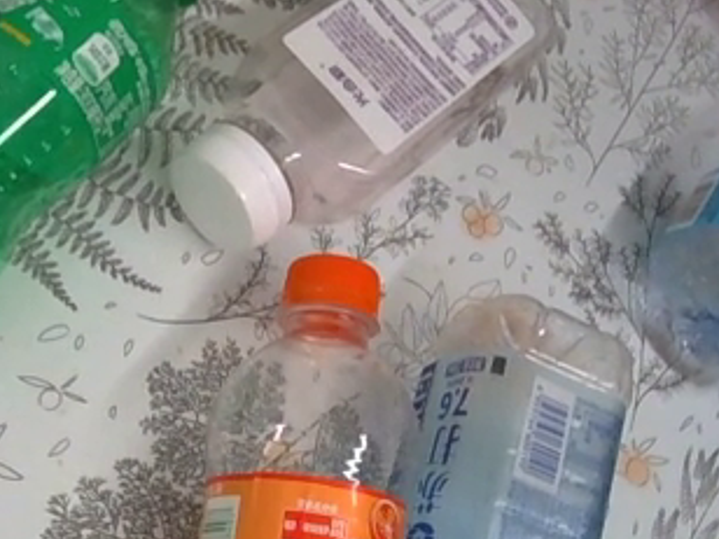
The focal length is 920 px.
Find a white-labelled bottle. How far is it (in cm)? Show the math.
Position in the image: (377, 71)
Opposite edges: (290, 19), (414, 168)
Apparent span = √((414 - 290)² + (168 - 19)²) = 194 px
Real span ≈ 6.5 cm
Distance from the camera = focal length × real span / apparent span = 920 × 6.5 / 194 = 30.8 cm
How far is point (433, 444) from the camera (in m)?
0.277
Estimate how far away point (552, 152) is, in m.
0.380
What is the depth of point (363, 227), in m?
0.338
